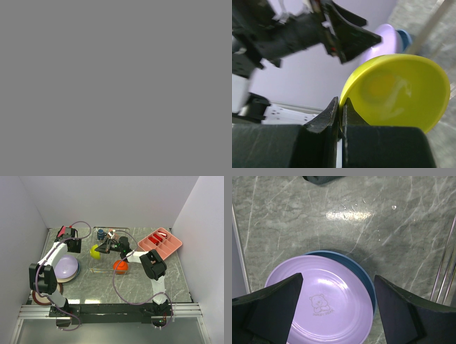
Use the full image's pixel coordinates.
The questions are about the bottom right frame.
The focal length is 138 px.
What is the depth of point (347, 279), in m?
0.225
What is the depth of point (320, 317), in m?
0.267
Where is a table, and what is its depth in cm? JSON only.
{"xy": [337, 221], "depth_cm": 25.5}
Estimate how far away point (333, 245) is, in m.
0.269
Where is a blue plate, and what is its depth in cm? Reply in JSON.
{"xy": [364, 277], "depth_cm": 24.2}
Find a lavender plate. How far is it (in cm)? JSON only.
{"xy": [326, 305], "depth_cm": 25.8}
